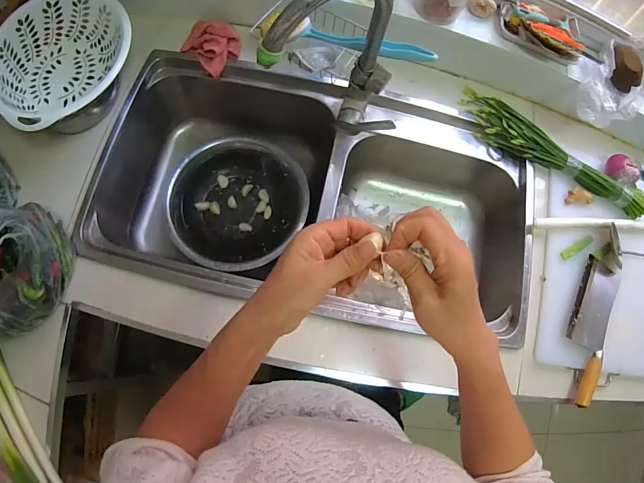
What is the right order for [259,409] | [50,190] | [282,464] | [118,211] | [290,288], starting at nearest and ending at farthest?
1. [282,464]
2. [290,288]
3. [259,409]
4. [50,190]
5. [118,211]

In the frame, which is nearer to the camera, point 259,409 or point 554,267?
point 259,409

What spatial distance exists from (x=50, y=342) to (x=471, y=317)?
626 millimetres

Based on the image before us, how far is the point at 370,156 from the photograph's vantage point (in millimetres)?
788

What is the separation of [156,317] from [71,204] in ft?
0.847

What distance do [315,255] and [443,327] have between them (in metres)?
0.121

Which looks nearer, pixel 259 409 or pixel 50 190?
pixel 259 409

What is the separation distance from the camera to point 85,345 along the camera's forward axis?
793 millimetres

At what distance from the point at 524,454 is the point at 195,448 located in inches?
12.89

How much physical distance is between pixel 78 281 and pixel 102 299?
2.40 inches

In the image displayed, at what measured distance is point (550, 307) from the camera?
2.020 feet

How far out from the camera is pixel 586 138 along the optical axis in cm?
73.0

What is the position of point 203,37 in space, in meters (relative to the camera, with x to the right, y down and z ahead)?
(-0.234, -0.382, 0.681)

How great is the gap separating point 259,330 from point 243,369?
4.5 cm

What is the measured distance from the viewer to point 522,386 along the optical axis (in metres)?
0.593

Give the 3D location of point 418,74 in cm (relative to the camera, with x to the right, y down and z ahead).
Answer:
(18.3, -33.0, 73.9)

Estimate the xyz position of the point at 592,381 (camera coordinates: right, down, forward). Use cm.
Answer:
(45.8, 24.7, 55.8)

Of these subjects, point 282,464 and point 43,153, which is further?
point 43,153

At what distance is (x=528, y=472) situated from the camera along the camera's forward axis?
0.322 metres

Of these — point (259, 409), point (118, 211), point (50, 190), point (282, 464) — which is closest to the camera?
point (282, 464)

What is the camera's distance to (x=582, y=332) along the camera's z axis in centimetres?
59.0

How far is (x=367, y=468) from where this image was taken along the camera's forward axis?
29.0 centimetres

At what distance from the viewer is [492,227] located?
2.581ft
